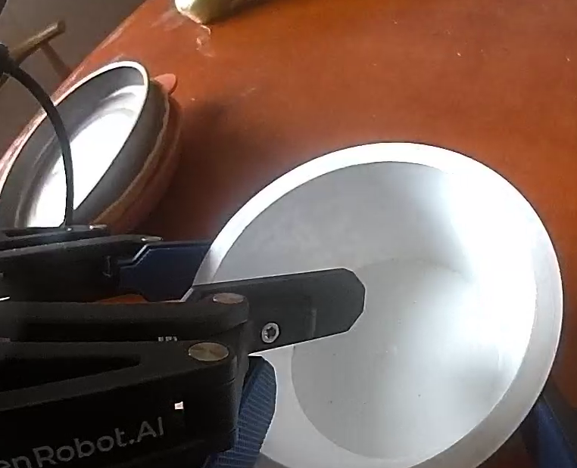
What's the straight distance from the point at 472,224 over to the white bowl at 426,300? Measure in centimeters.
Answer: 3.2
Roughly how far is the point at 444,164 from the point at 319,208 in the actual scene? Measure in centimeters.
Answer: 4.5
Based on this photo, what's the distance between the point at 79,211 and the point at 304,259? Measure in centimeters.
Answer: 12.2
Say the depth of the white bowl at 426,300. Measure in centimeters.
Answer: 15.2
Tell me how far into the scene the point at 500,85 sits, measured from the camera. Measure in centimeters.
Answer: 22.4
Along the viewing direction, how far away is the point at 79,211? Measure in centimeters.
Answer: 21.3
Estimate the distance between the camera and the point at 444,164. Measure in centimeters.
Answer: 13.4
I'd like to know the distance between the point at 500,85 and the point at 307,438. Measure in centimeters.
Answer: 20.1
